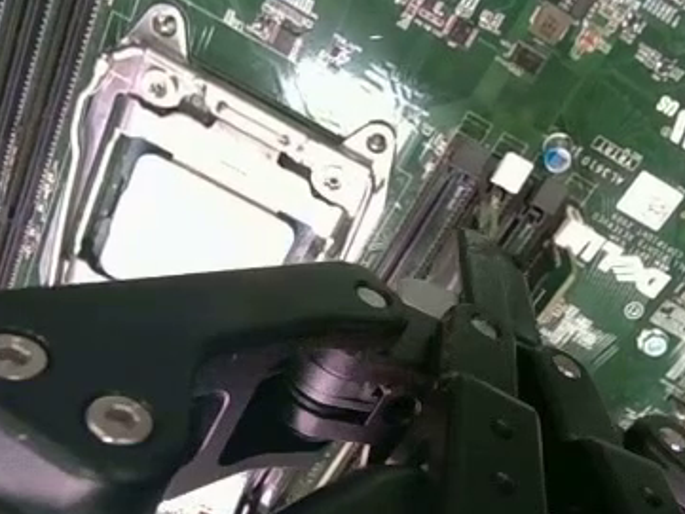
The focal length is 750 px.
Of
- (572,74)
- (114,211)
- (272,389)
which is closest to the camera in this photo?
(272,389)

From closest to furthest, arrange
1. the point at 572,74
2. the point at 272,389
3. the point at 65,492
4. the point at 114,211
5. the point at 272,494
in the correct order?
the point at 65,492, the point at 272,389, the point at 572,74, the point at 114,211, the point at 272,494

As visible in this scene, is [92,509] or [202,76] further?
[202,76]

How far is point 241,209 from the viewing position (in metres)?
0.195

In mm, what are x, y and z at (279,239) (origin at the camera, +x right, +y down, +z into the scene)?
(-16, -4, 198)

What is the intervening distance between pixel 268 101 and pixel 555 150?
0.070 meters

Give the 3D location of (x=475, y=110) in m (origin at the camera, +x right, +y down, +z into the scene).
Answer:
(0.032, -0.035, 0.181)

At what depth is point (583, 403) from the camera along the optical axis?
0.119 metres

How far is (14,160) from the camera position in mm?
206

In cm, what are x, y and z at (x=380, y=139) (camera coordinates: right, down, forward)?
(1.0, -2.9, 18.8)

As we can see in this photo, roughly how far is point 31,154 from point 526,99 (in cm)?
12.6

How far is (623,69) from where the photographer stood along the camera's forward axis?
17.1cm

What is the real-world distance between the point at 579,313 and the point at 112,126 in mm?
129

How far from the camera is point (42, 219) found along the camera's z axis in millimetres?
214

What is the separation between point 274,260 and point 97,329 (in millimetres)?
116

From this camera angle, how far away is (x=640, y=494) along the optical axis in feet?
0.302

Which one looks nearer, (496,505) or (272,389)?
(496,505)

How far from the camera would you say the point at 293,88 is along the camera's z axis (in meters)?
0.186

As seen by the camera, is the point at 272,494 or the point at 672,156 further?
the point at 272,494

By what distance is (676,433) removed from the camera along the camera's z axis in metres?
0.119

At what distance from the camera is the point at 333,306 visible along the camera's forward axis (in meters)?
0.112

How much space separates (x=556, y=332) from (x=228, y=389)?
0.420 feet

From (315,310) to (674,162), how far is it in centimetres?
11.3
